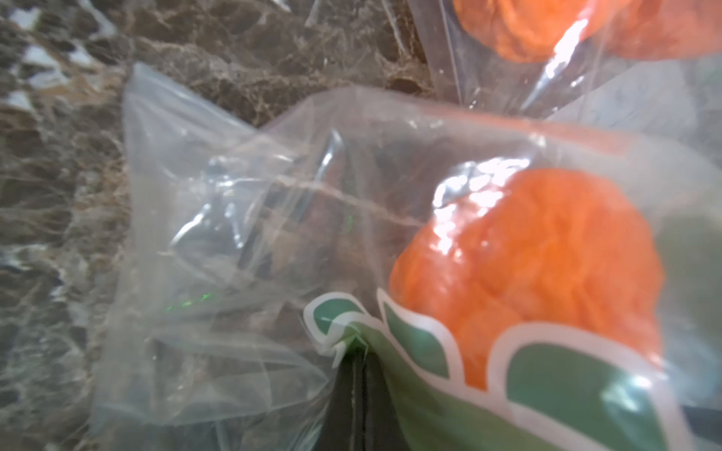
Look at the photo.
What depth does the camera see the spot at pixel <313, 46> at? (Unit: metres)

0.098m

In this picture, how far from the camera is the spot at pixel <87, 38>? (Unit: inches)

3.1in

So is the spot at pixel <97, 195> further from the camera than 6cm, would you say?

yes

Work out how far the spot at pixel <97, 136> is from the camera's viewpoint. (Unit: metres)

0.078m

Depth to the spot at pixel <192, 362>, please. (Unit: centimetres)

8.4cm

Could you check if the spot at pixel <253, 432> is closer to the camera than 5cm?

no

